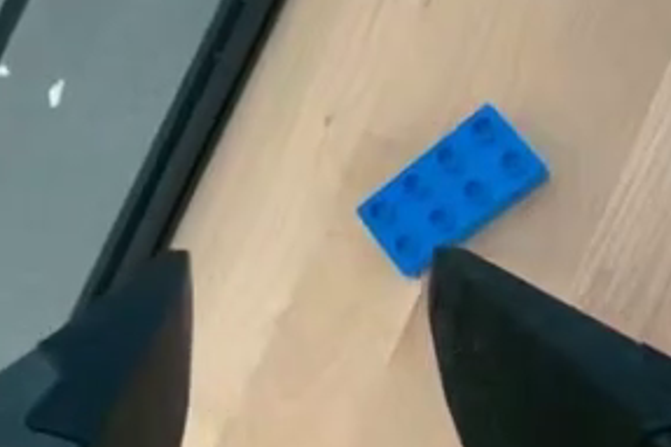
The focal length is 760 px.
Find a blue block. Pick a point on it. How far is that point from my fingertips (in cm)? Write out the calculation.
Where the fingertips would meet: at (308, 294), depth: about 11.0 cm
Blue block: at (452, 190), depth: about 27.2 cm
Ahead = object depth - fingertip depth = 27.2 - 11.0 = 16.2 cm
Right of the fingertips: about 6.7 cm
Down from the fingertips: about -0.9 cm
Total distance = sqrt(ahead^2 + right^2 + down^2) = sqrt(16.2^2 + 6.7^2 + (-0.9)^2) = 17.6 cm
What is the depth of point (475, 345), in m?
0.087
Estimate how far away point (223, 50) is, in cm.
33.4
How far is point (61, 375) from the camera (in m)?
0.069
